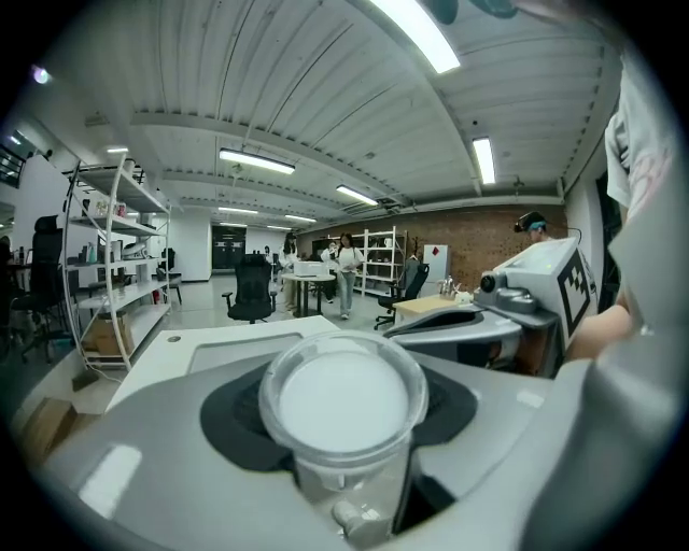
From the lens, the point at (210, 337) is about 44 cm away.
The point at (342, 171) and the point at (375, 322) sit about 234 cm from each other.
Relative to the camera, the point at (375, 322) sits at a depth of 234 cm.
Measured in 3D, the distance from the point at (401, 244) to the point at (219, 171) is 409 cm.
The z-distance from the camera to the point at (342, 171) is 222 cm.
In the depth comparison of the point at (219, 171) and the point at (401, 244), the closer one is the point at (219, 171).
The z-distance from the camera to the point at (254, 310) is 148 cm.
